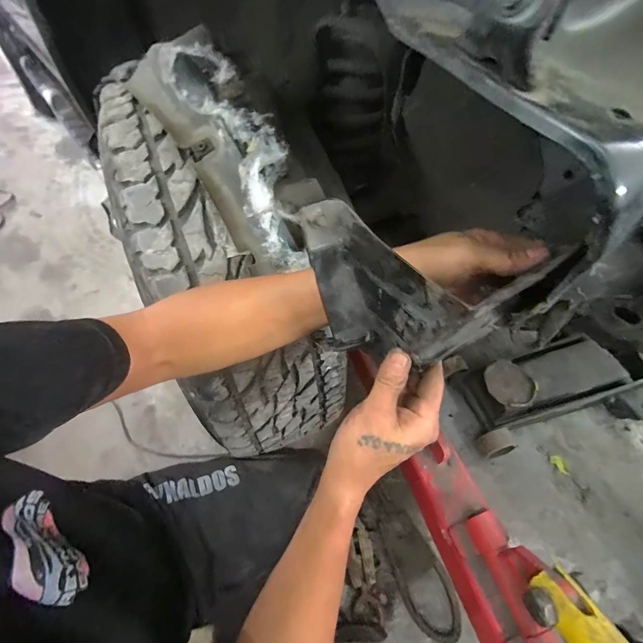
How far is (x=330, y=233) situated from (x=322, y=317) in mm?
105

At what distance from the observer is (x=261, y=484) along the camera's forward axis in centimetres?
55.6

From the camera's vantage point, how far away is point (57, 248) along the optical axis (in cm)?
130.8

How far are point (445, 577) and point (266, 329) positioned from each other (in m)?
0.694

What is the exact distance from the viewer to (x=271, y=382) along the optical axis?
0.444 meters

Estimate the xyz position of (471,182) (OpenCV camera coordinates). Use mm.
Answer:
(273, -252, 585)

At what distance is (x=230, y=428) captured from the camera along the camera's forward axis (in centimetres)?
47.6

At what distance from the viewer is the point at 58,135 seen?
2.001m

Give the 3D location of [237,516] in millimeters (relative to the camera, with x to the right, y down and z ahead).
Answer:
(-138, 319, 535)

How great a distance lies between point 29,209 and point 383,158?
1676 millimetres

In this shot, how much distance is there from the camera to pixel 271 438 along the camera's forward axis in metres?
0.535

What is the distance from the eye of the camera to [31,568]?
20.3 cm

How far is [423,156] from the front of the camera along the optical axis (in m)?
0.587

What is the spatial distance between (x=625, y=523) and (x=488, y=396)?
409mm

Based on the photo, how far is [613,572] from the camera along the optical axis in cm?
71.0

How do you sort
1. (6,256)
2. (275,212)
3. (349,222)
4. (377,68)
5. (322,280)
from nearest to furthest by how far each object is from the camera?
1. (349,222)
2. (322,280)
3. (275,212)
4. (377,68)
5. (6,256)

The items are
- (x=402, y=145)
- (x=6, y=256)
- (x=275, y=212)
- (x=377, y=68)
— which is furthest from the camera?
(x=6, y=256)

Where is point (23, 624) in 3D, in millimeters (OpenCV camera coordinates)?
(-179, 183, 199)

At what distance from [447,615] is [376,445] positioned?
2.076 ft

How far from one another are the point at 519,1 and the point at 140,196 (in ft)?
1.235

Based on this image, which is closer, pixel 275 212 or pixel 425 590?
pixel 275 212

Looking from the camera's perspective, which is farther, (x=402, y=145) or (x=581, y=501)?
(x=581, y=501)

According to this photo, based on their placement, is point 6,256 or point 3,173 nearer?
point 6,256
